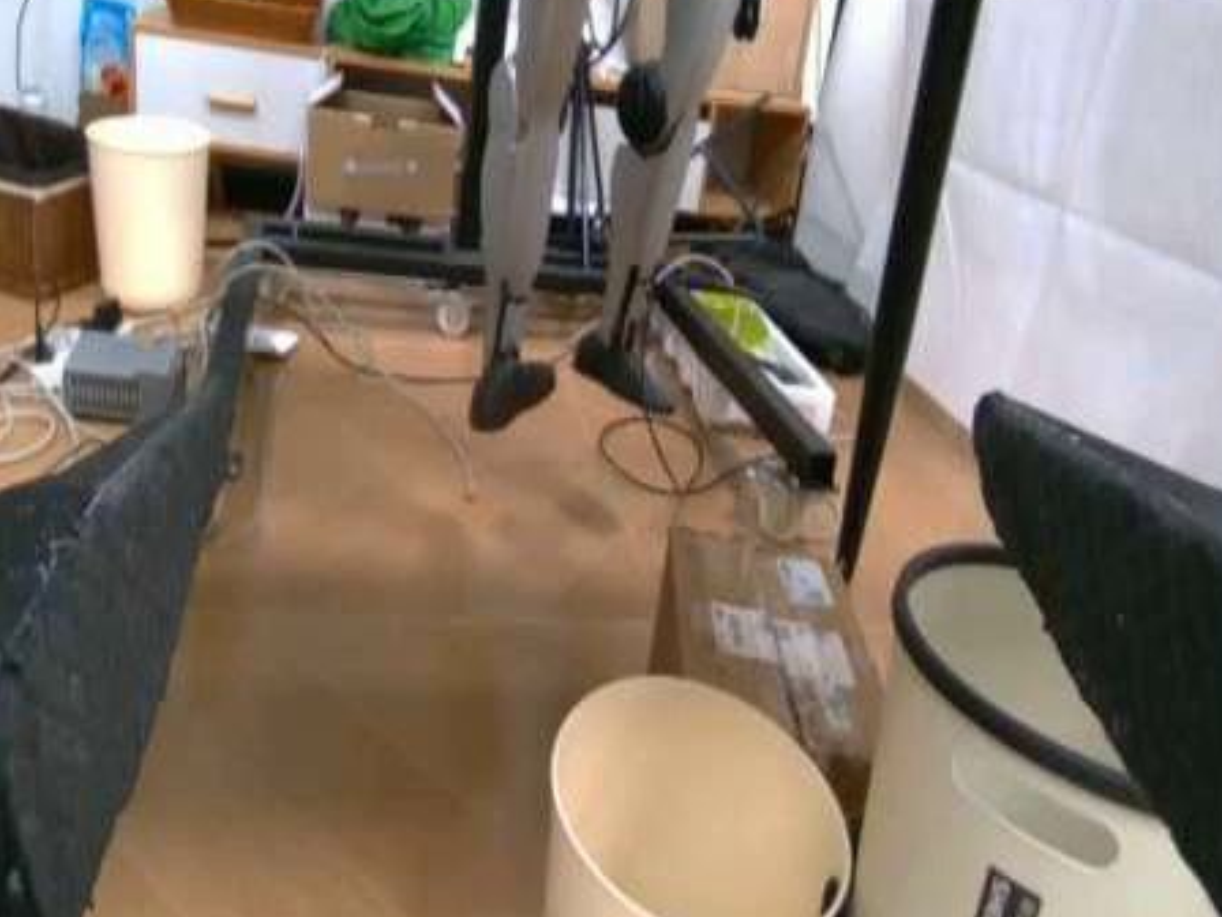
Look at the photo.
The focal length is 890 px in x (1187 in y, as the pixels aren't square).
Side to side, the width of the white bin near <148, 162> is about 21 centimetres.
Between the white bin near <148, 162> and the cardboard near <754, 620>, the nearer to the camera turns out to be the cardboard.
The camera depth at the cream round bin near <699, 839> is 77 centimetres.
